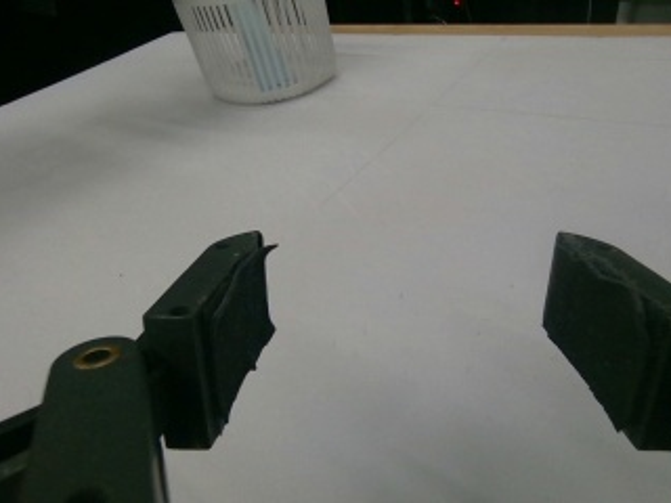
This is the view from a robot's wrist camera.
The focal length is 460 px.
Please verify whether the lens is less than 800 mm from the basket at 256,49.

yes

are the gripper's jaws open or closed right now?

the jaws are wide open with nothing between them.

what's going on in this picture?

a robot gripper with two dark jaws is held over a mostly bare white surface, with a pale slotted plastic container near the back.

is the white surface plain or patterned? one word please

plain

